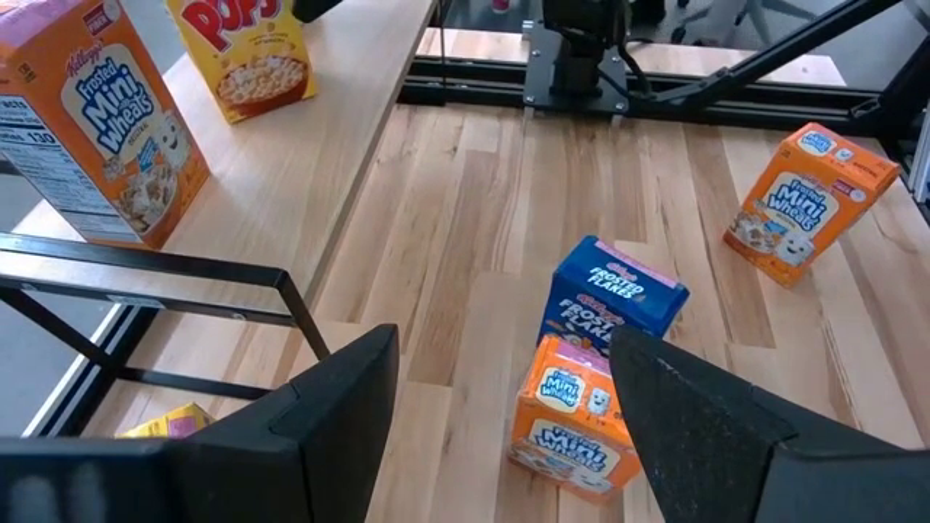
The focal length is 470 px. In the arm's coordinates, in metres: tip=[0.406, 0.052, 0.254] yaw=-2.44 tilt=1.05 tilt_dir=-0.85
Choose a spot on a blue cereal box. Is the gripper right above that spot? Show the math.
Blue cereal box: pixel (608, 292)
Going straight down, the gripper lands: below the image
Error right in the image ≈ 0.069 m
Error up in the image ≈ 0.114 m
Image right, in the arm's axes = (cos(yaw), sin(yaw)) = (cos(-2.44), sin(-2.44)) = (-0.764, -0.645)
Image up, in the arm's axes = (-sin(yaw), cos(yaw)) = (0.645, -0.764)
Move = error right × image right + error up × image up = 0.069 × (-0.764, -0.645) + 0.114 × (0.645, -0.764) = (0.021, -0.132) m
New position = tip + move = (0.406, 0.052) + (0.021, -0.132) = (0.427, -0.080) m
Distance to move = √(0.021² + (-0.132)²) = 0.134 m
Lined up (within 0.02 m)? 0.134 ≥ 0.02, so no
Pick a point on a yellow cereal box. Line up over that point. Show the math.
Yellow cereal box: pixel (243, 38)
Going straight down, the gripper lands: below the image
Error right in the image ≈ -0.163 m
Error up in the image ≈ 0.261 m
Image right, in the arm's axes = (cos(yaw), sin(yaw)) = (cos(-2.44), sin(-2.44)) = (-0.764, -0.645)
Image up, in the arm's axes = (-sin(yaw), cos(yaw)) = (0.645, -0.764)
Move = error right × image right + error up × image up = -0.163 × (-0.764, -0.645) + 0.261 × (0.645, -0.764) = (0.293, -0.094) m
New position = tip + move = (0.406, 0.052) + (0.293, -0.094) = (0.699, -0.042) m
Distance to move = √(0.293² + (-0.094)²) = 0.308 m
Lined up to begin with (within 0.02 m)? 0.308 ≥ 0.02, so no
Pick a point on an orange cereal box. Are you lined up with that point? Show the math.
Orange cereal box: pixel (98, 144)
Going straight down, the gripper lands: below the image
Error right in the image ≈ -0.192 m
Error up in the image ≈ 0.134 m
Image right, in the arm's axes = (cos(yaw), sin(yaw)) = (cos(-2.44), sin(-2.44)) = (-0.764, -0.645)
Image up, in the arm's axes = (-sin(yaw), cos(yaw)) = (0.645, -0.764)
Move = error right × image right + error up × image up = -0.192 × (-0.764, -0.645) + 0.134 × (0.645, -0.764) = (0.233, 0.021) m
New position = tip + move = (0.406, 0.052) + (0.233, 0.021) = (0.639, 0.073) m
Distance to move = √(0.233² + 0.021²) = 0.234 m
Lined up (within 0.02 m)? 0.234 ≥ 0.02, so no
